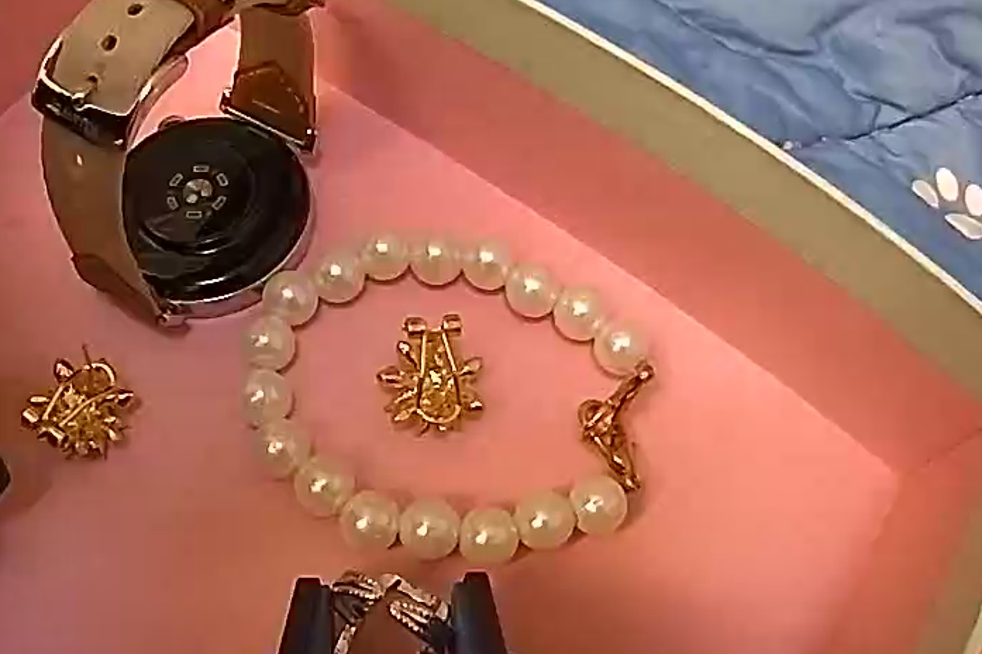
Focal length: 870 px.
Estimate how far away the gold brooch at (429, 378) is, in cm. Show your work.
True size ≈ 1.9 cm
Endpoints: (426, 321), (433, 428)
Apparent size = sqrt((433 - 426)^2 + (428 - 321)^2) = 107 px
Distance from the camera = focal length * true size / apparent size = 870 * 1.9 / 107 = 15.4 cm
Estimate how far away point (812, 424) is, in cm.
14.7
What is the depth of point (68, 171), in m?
0.115
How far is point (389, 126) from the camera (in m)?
0.168
